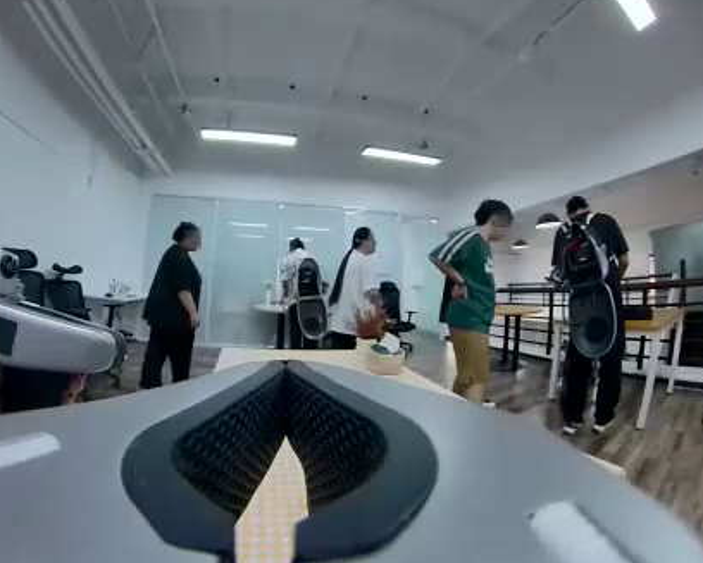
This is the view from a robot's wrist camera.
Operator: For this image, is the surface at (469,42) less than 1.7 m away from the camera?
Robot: no
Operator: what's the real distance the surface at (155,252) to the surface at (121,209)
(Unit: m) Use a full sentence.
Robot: Between the surface at (155,252) and the surface at (121,209), the distance is 0.86 m.
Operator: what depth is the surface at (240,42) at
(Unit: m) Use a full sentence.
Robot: The depth of the surface at (240,42) is 1.95 m.
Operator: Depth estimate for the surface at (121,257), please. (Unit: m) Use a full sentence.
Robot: Measured from the camera, the surface at (121,257) is 2.72 m away.
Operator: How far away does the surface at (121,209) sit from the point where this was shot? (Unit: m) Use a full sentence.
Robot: The range from the camera to the surface at (121,209) is 2.62 m.
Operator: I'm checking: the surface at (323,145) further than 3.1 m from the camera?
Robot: yes
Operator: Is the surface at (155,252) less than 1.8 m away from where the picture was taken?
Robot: no
